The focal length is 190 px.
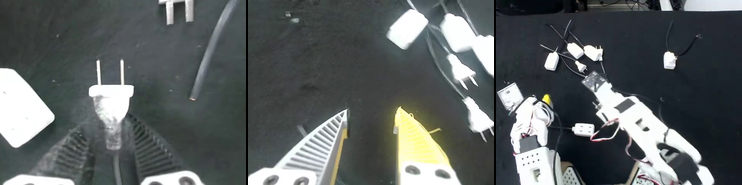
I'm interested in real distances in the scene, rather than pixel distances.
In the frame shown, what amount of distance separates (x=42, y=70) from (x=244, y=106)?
6.20 inches

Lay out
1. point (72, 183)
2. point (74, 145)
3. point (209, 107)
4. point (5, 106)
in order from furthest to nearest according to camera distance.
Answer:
1. point (209, 107)
2. point (5, 106)
3. point (74, 145)
4. point (72, 183)

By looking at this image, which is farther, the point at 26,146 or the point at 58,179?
the point at 26,146

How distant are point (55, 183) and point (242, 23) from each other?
160mm

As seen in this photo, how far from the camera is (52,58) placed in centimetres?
14.2

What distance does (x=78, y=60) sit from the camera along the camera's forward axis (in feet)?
0.469

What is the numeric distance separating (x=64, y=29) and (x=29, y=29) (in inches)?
0.98

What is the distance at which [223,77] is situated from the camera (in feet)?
0.492

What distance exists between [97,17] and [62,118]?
7.9cm

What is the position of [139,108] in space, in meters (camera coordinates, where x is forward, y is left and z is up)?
(0.149, -0.013, -0.012)

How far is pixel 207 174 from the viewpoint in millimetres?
158

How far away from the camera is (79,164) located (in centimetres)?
8.7

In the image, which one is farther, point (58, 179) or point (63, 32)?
point (63, 32)

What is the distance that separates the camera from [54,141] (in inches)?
5.88

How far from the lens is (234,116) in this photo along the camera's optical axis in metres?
0.154

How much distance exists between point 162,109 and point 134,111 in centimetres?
2.2

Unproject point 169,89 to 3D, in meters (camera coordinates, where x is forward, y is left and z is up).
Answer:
(0.149, -0.036, 0.003)

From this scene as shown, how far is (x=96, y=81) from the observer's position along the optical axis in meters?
0.145

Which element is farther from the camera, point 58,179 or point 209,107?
point 209,107

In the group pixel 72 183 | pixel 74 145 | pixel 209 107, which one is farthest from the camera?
pixel 209 107

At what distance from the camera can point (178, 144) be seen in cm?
15.4

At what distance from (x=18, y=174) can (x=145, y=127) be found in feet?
0.365

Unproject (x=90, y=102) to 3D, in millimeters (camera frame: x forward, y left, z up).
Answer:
(147, 25, -8)
